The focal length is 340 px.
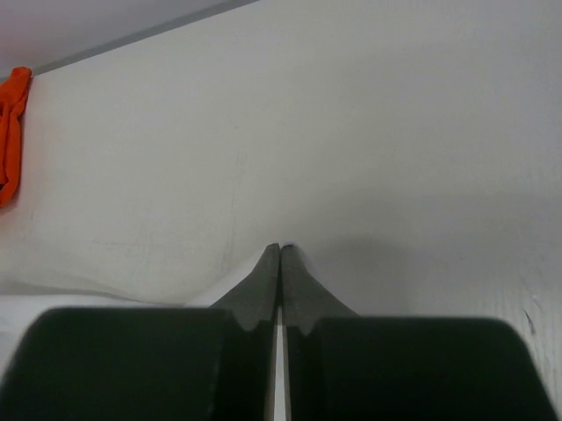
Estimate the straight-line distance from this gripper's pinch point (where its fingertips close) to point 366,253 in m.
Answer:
0.116

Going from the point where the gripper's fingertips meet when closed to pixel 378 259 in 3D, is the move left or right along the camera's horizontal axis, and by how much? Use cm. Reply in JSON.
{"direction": "right", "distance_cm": 7.0}

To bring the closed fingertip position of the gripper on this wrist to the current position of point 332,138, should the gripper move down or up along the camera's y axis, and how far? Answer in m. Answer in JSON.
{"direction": "up", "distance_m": 0.081}

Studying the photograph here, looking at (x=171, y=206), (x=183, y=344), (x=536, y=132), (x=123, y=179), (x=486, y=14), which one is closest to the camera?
(x=183, y=344)

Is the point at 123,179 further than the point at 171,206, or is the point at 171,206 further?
the point at 123,179

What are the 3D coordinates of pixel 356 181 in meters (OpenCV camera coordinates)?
(0.057, -0.026, 0.262)

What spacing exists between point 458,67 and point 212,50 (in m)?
0.250

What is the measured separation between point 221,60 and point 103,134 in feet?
0.611

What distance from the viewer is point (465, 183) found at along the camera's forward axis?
0.750 ft

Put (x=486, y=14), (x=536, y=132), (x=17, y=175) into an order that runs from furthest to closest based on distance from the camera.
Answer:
(x=17, y=175) → (x=486, y=14) → (x=536, y=132)

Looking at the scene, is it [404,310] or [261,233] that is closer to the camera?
[404,310]

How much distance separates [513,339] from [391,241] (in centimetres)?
21.6

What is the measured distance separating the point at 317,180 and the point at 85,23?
0.413 meters

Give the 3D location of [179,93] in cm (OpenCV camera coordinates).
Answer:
(-11.4, -13.6, 38.1)

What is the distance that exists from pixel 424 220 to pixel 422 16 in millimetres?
167

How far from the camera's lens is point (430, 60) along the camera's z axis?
0.259 metres

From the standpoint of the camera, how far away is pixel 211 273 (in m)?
0.305

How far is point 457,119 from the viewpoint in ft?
0.790

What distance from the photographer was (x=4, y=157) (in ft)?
1.600

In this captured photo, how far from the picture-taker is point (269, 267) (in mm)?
114

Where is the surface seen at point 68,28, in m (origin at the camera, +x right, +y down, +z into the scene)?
(-0.296, -0.259, 0.470)

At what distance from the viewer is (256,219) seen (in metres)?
0.295

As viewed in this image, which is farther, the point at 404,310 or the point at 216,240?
the point at 216,240

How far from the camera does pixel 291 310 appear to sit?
0.266 ft

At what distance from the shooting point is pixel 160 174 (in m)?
0.363

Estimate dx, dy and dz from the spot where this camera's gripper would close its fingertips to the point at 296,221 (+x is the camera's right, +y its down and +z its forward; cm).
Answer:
(1.3, -1.3, 12.8)

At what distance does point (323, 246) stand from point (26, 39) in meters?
0.558
